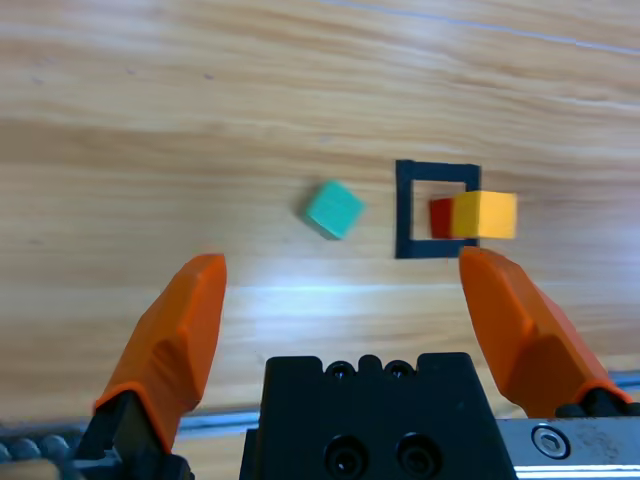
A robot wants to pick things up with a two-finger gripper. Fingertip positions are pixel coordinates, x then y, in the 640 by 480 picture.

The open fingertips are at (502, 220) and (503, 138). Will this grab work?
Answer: No

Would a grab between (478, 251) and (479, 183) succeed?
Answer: Yes

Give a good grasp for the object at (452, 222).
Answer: [[458, 254], [495, 184]]

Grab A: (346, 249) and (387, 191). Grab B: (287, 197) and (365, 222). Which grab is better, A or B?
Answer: B

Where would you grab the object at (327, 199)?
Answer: [[301, 192], [352, 231]]

